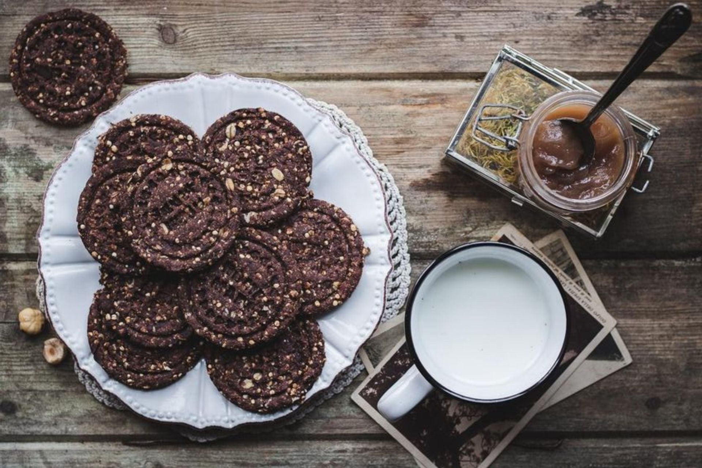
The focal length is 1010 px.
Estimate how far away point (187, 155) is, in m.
0.56
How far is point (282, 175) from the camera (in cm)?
57.0
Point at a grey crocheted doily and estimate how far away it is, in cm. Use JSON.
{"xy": [390, 296], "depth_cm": 60.4}
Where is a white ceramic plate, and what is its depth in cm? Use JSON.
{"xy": [328, 186], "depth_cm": 58.7}
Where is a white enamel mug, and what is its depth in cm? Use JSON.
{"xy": [480, 327], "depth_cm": 58.8}
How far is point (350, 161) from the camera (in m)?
0.59
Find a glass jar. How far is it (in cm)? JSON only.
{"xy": [540, 185], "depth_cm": 56.4}
